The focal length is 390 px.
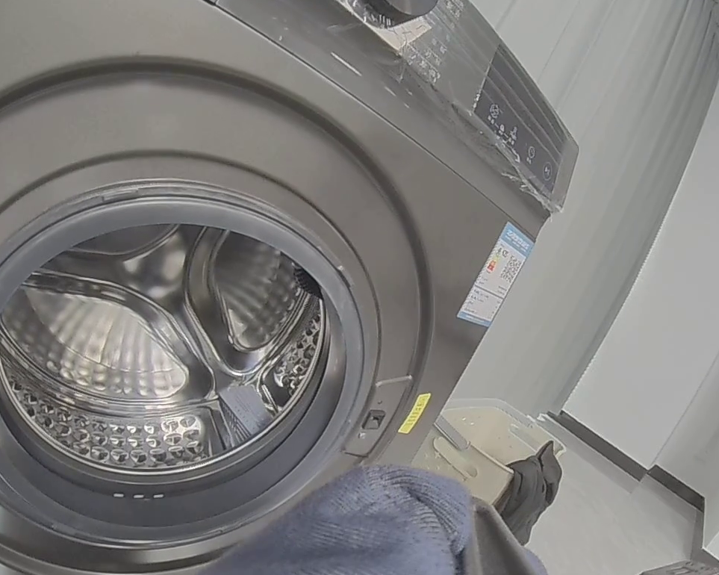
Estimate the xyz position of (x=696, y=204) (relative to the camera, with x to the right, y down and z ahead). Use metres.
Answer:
(2.057, -0.542, 1.805)

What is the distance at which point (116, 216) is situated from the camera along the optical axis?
0.205m

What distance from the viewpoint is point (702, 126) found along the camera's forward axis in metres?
1.808

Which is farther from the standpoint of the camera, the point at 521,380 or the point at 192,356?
the point at 521,380

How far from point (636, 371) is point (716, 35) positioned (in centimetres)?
229.4

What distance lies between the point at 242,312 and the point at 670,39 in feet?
6.973

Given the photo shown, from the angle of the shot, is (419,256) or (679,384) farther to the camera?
(679,384)

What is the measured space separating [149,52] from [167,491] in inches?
15.14

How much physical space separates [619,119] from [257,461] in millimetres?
1690

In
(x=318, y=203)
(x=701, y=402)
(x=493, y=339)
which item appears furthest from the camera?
(x=701, y=402)

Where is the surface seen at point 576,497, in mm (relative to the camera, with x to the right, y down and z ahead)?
(885, 905, 1340)

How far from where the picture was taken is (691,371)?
1700mm

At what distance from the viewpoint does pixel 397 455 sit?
0.440 m

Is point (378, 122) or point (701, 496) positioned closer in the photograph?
point (378, 122)

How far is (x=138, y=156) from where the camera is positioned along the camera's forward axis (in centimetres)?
20.4

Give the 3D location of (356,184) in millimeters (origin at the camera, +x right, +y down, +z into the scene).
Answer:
(-3, -74, 277)

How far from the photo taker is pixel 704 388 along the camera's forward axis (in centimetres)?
168.4

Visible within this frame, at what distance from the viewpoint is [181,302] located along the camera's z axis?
537mm

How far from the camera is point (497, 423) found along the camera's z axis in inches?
40.04

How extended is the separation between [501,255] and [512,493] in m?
0.507

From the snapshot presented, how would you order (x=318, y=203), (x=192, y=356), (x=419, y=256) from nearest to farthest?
(x=318, y=203), (x=419, y=256), (x=192, y=356)

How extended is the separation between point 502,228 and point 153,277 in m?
0.444

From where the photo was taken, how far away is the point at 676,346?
178.4 centimetres
